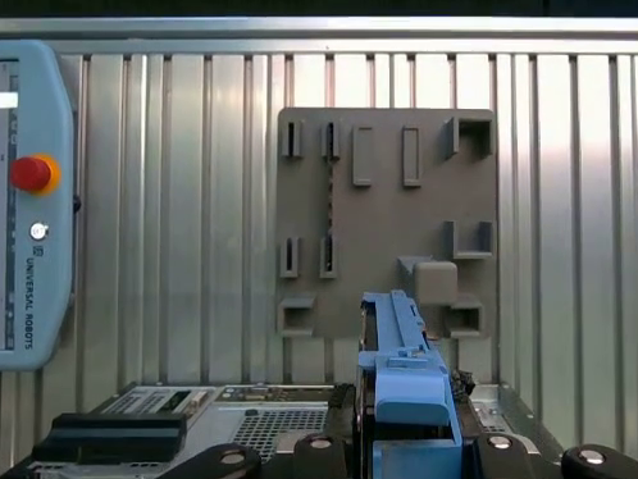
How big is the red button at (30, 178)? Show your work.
Real size ≈ 2.9 cm
Opposite edges: (30, 156), (30, 191)
Size in the image = 191 − 156 = 35 px
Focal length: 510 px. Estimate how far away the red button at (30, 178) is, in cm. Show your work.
Depth = focal length × real size ÷ size in the image = 510 × 2.9 ÷ 35 = 42.3 cm
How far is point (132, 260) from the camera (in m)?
0.482
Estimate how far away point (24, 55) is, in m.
0.446
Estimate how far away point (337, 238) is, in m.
0.476
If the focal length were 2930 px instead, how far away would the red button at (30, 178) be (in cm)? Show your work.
Depth = focal length × real size ÷ size in the image = 2930 × 2.9 ÷ 35 = 242.8 cm
